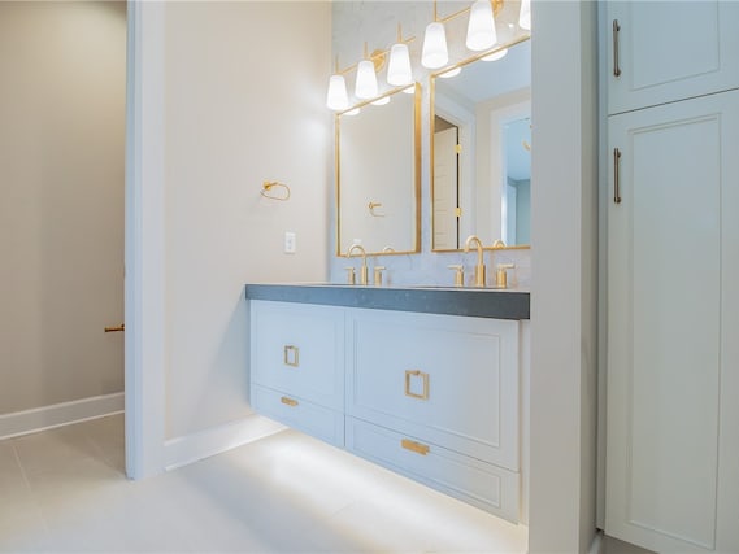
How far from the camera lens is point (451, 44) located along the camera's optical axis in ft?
6.20

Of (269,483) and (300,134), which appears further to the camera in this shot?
(300,134)

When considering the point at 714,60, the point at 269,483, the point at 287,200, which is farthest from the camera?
the point at 287,200

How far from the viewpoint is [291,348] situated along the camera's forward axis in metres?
1.76

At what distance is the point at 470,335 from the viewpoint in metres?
1.16

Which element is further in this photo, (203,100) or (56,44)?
(56,44)

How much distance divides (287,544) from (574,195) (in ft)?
4.39

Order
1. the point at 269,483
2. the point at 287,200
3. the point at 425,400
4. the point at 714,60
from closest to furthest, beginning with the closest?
the point at 714,60 < the point at 425,400 < the point at 269,483 < the point at 287,200

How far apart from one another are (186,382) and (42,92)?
1.87 metres

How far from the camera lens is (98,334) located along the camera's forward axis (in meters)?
2.46

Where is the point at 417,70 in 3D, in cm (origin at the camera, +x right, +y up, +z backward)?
(25, 106, -201)

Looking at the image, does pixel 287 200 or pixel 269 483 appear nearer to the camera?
pixel 269 483

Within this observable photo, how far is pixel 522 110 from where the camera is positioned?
165 cm

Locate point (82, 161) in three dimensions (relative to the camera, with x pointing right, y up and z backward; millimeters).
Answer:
(-1734, 698, -2384)

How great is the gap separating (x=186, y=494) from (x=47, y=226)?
69.3 inches

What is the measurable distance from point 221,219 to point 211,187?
158 millimetres

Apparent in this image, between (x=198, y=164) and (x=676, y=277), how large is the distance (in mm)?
1860

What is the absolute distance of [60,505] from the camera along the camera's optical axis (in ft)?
4.78

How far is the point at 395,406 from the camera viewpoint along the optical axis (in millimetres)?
1346

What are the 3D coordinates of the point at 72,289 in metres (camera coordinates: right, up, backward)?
(-1.78, -0.08, -2.36)

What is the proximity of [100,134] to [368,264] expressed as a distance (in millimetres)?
1856

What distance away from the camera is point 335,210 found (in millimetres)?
2372

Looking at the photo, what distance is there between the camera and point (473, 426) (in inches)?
45.0
